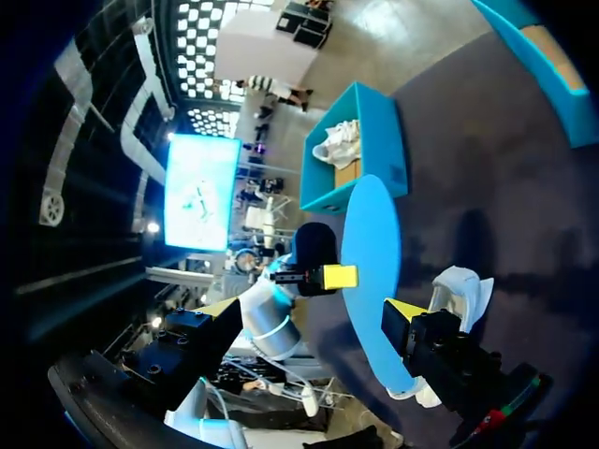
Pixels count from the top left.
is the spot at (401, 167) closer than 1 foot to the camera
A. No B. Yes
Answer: A
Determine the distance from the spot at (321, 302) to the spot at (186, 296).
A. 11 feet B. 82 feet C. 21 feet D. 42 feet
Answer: C
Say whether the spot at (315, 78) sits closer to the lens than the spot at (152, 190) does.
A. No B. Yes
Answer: B
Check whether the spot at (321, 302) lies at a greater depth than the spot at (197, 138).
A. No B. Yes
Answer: A
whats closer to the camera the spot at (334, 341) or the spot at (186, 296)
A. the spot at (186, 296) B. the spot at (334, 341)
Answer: B
